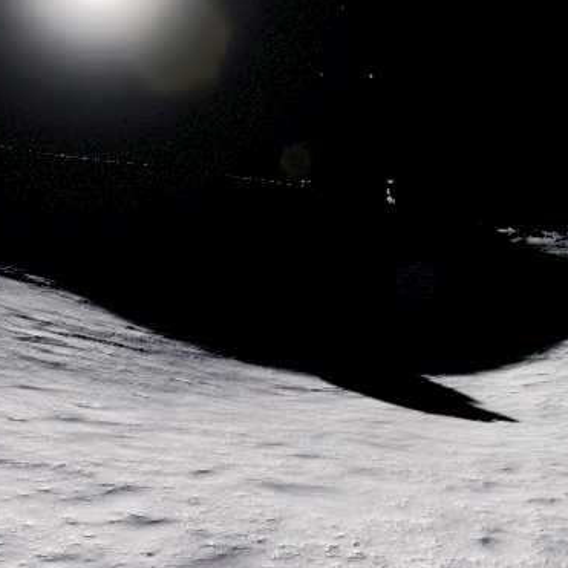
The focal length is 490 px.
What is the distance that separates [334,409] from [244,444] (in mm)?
6200

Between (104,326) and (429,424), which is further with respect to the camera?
(104,326)

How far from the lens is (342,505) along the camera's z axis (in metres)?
7.12

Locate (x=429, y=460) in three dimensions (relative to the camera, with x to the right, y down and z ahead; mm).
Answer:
(3088, 3564, 10414)

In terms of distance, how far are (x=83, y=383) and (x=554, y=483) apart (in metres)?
11.7

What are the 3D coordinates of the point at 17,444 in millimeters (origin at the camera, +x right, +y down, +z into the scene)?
(-3975, 2365, 8600)

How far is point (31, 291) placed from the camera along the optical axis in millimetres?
28104

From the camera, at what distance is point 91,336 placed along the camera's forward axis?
22.0 m

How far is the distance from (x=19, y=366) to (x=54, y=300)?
43.4ft

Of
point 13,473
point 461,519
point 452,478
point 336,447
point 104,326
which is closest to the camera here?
point 461,519

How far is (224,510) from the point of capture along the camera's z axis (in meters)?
6.57

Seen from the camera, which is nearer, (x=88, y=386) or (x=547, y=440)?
(x=547, y=440)

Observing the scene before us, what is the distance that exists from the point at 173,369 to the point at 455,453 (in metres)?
11.1

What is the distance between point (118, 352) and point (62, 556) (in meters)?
15.3

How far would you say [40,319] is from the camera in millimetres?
22907

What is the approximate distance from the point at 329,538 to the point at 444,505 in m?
2.23

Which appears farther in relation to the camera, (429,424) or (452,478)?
(429,424)

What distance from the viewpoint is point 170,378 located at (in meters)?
17.4

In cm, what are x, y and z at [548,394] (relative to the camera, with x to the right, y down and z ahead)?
(1116, 455, 2001)

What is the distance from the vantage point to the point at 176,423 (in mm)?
11661

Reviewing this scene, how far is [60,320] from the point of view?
23.6 metres

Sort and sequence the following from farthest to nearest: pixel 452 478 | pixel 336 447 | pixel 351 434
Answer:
pixel 351 434 > pixel 336 447 > pixel 452 478

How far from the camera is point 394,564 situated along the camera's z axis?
543 centimetres
